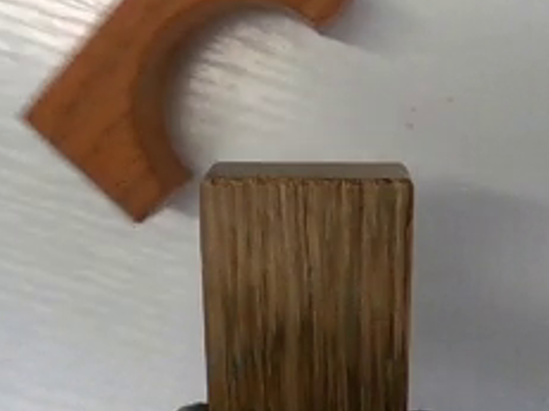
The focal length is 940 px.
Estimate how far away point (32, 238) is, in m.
0.20
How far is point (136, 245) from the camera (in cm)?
19.9
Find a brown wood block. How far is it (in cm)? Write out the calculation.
Pixel: (305, 243)
Opposite edges: (207, 358), (407, 358)
Size in pixels = 407 - 207 = 200 px
Actual size: about 2.9 cm
Depth = focal length * actual size / size in pixels = 940 * 2.9 / 200 = 13.6 cm
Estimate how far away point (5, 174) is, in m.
0.20
